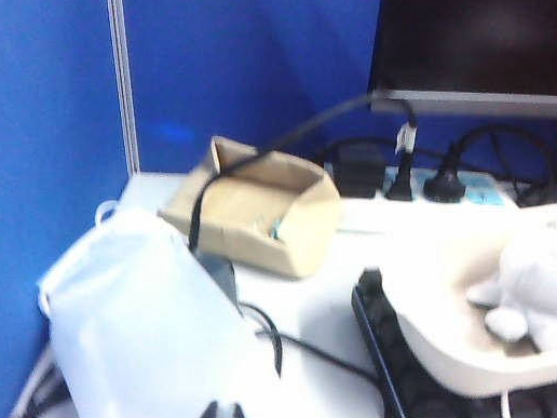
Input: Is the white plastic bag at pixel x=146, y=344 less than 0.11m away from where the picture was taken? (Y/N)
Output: N.
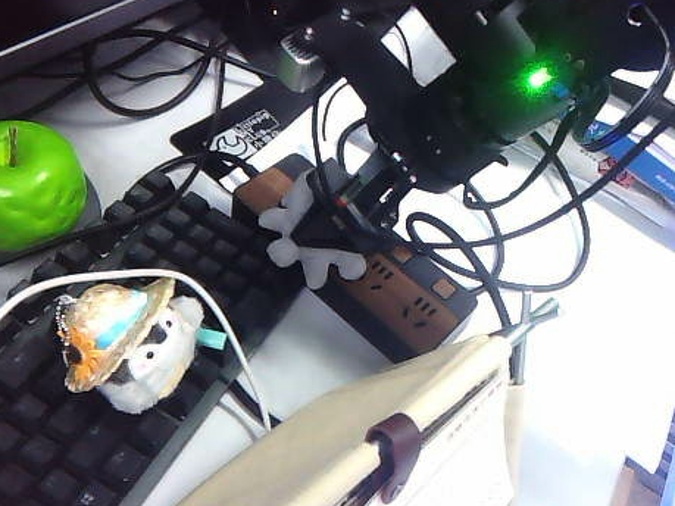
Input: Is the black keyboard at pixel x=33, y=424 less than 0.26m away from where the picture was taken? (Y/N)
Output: N.
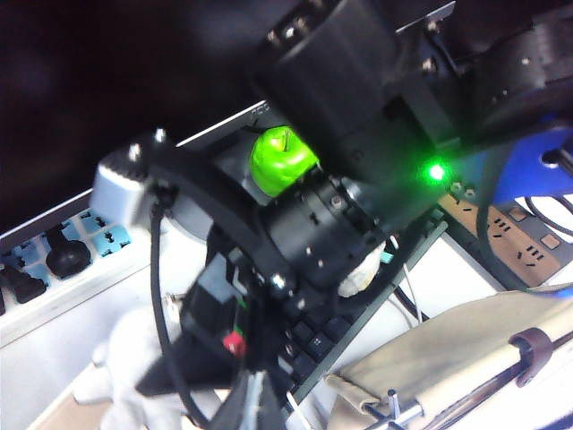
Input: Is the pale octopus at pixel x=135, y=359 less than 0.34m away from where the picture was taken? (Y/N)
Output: Y.
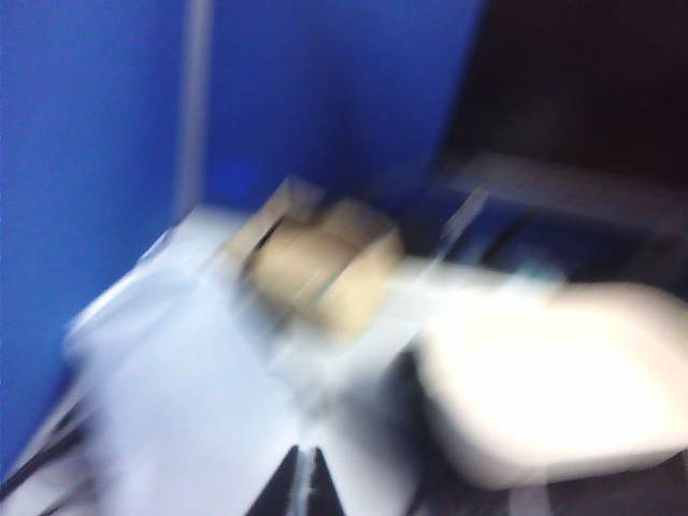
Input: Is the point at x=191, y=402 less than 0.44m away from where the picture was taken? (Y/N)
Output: Y.
